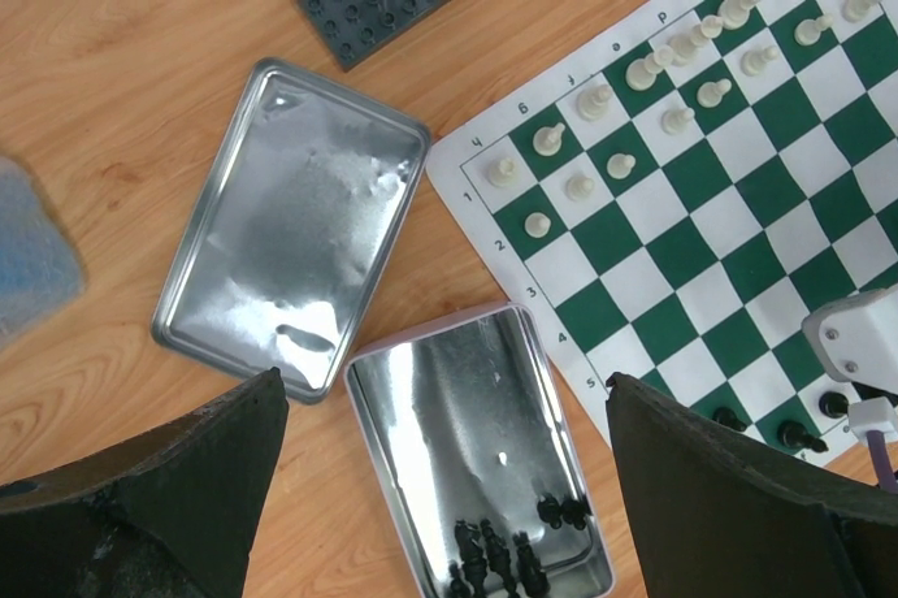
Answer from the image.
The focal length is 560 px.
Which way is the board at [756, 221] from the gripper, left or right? Right.
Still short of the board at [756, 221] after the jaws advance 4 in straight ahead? Yes.
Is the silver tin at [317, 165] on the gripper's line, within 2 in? No.
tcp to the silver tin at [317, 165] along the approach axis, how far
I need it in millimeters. 218 mm.
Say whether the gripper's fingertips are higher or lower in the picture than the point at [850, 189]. Lower.
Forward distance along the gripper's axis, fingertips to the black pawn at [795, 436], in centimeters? 9.9 cm.
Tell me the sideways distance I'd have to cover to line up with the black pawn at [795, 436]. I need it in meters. 0.239 m to the right.
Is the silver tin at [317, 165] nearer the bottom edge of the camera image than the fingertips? No.
